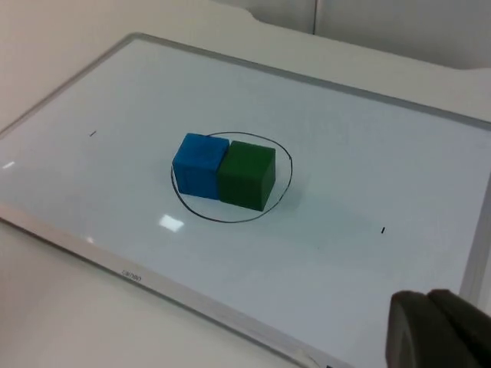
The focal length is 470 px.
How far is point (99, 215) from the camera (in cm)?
51.1
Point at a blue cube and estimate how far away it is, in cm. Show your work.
Pixel: (198, 165)
Endpoints: (193, 195), (204, 136)
Apparent size = sqrt((204 - 193)^2 + (195 - 136)^2) = 60 px
True size: about 6.5 cm
Depth = focal length * true size / apparent size = 470 * 6.5 / 60 = 50.9 cm
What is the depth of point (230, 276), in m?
0.450
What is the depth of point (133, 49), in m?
0.746
